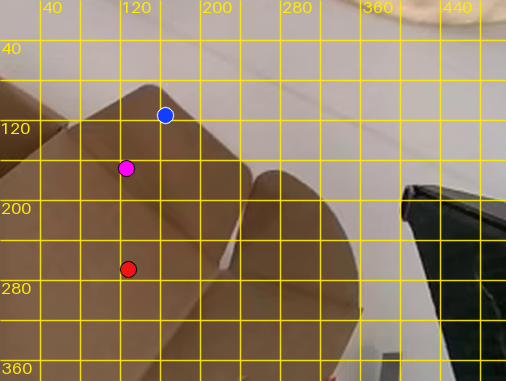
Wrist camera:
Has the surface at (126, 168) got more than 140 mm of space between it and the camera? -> yes
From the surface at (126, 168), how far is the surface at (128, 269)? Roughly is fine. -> about 43 mm
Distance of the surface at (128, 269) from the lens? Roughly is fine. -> about 276 mm
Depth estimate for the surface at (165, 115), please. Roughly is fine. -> about 290 mm
